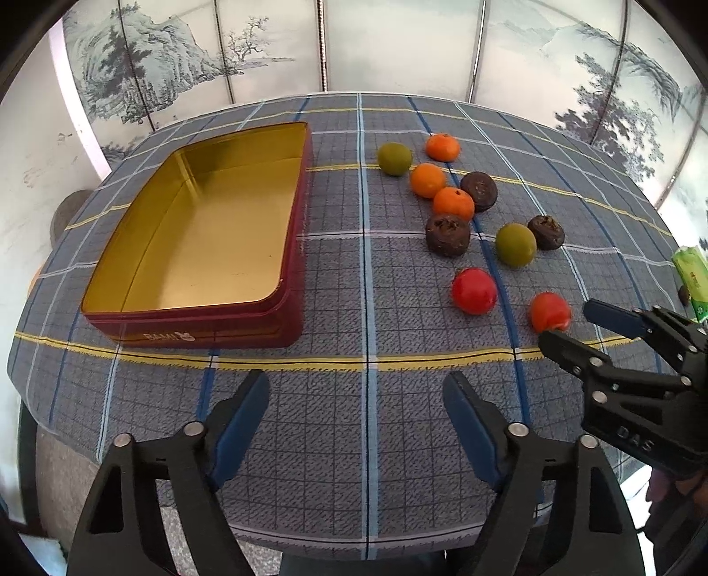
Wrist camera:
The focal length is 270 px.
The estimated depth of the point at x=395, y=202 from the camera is 24.1 cm.
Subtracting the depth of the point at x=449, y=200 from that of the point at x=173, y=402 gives -6.2 cm.
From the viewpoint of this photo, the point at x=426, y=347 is 16.5 cm away.
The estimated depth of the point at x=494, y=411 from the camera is 7.8 cm.
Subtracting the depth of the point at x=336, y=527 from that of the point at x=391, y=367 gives 5.0 cm.
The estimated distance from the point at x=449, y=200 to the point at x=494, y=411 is 17.8 cm.
